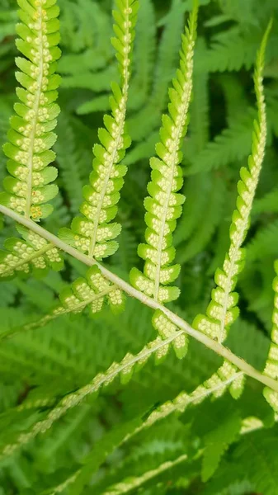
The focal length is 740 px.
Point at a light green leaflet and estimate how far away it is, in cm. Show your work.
Pixel: (240, 223)
Opposite edges: (218, 339), (270, 25)
Span in the image = sqrt((270 - 218)^2 + (339 - 25)^2) = 318 px
Real span: about 10.0 cm
Depth = focal length * real span / span in the image = 740 * 10.0 / 318 = 23.3 cm
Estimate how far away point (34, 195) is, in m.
0.22
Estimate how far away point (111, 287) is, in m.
0.23
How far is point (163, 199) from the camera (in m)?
0.23
